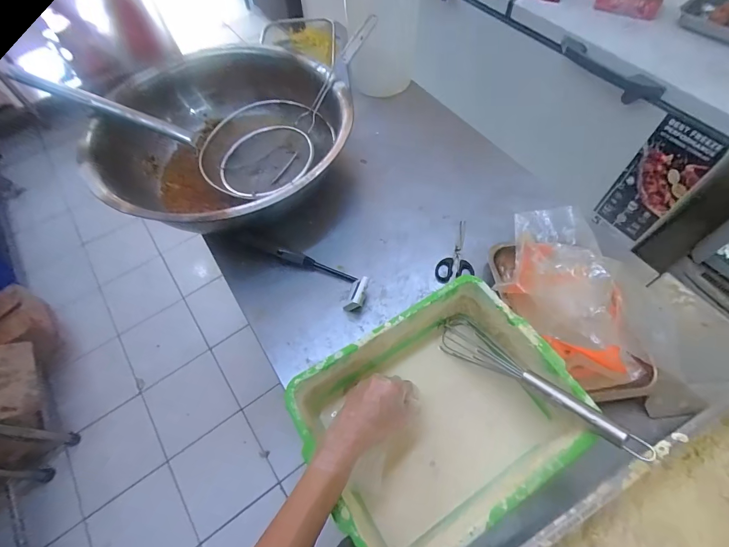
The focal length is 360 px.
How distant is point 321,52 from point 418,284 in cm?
76.3

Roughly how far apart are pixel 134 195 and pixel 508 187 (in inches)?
31.27

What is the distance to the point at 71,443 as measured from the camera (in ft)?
4.508

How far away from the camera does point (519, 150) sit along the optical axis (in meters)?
1.270

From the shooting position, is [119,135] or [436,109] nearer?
[119,135]

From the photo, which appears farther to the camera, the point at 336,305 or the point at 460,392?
the point at 336,305

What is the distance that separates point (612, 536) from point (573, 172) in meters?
1.109

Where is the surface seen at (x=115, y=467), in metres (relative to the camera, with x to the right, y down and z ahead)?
(-0.859, 0.668, 1.255)

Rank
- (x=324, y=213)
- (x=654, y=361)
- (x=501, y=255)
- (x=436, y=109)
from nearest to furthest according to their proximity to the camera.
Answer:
(x=654, y=361) < (x=501, y=255) < (x=324, y=213) < (x=436, y=109)

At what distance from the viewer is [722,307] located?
1158mm

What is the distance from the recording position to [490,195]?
801 millimetres

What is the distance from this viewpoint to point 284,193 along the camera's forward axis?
0.622 m

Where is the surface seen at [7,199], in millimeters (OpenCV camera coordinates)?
(-1474, -305, 1505)

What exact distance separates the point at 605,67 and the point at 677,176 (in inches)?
14.76

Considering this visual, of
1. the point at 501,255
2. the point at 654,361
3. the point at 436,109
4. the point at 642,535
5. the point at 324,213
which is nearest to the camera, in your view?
the point at 642,535

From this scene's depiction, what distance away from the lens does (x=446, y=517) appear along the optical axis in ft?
1.603

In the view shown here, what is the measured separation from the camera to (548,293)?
2.038 feet

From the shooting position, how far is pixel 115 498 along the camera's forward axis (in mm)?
1236

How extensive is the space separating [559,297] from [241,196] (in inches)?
25.37

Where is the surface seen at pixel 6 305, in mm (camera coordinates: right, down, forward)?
(-1227, 111, 1249)

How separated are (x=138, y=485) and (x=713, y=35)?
2258 mm

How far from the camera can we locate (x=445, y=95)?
47.41 inches

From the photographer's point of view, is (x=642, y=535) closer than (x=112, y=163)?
Yes
